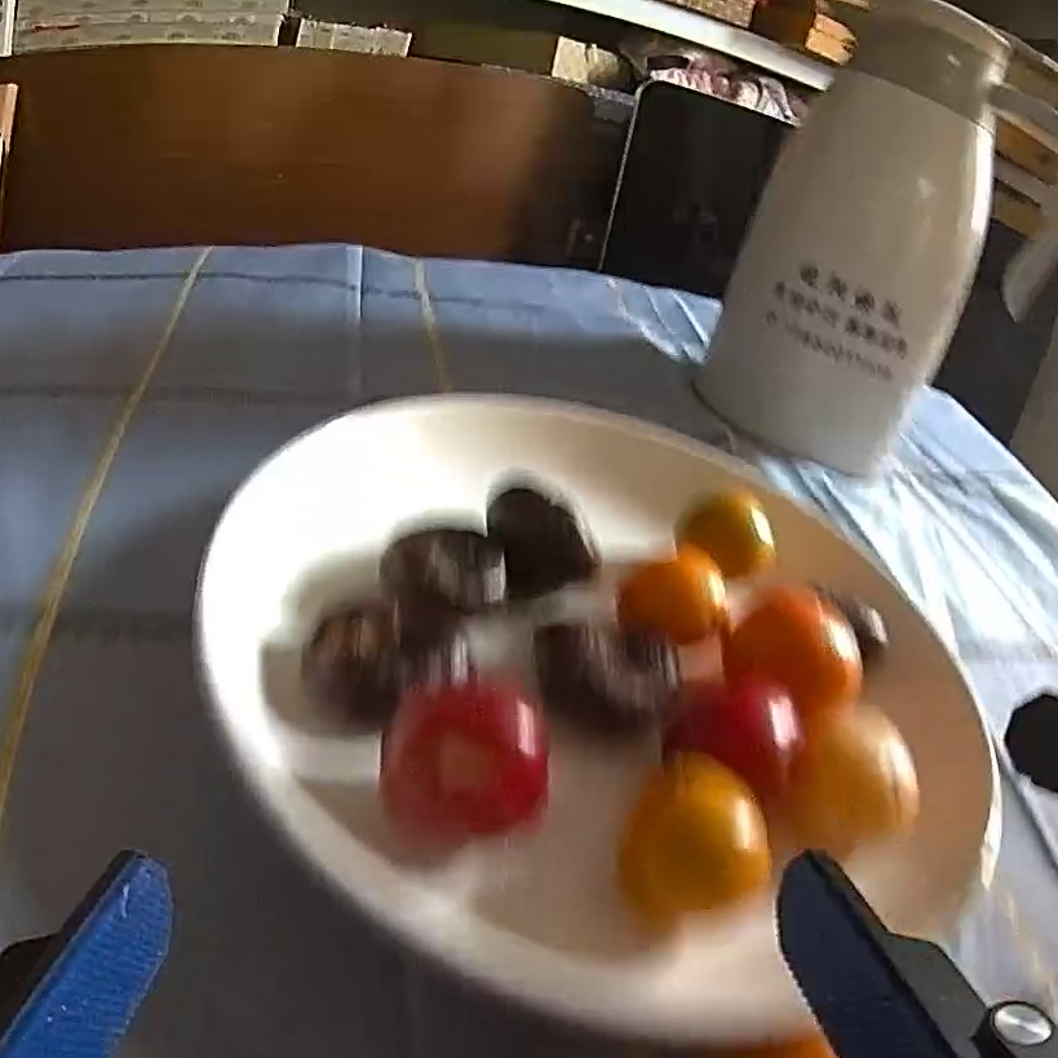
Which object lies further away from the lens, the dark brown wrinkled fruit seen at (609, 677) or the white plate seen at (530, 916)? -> the dark brown wrinkled fruit
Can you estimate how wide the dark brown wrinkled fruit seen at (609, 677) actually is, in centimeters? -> 4.3 cm
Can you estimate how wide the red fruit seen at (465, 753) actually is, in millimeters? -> 37 mm
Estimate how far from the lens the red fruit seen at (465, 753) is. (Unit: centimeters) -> 17.2 cm
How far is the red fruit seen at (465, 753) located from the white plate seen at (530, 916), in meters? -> 0.044 m
